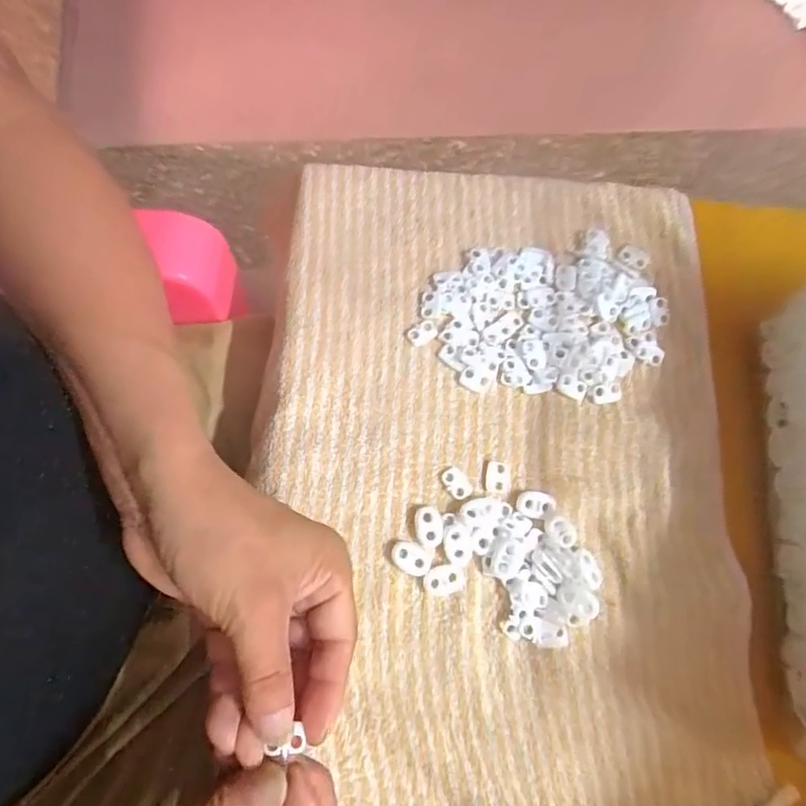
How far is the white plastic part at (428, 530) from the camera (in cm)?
30.0
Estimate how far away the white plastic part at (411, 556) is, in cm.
29.6
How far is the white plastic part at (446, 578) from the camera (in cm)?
29.4
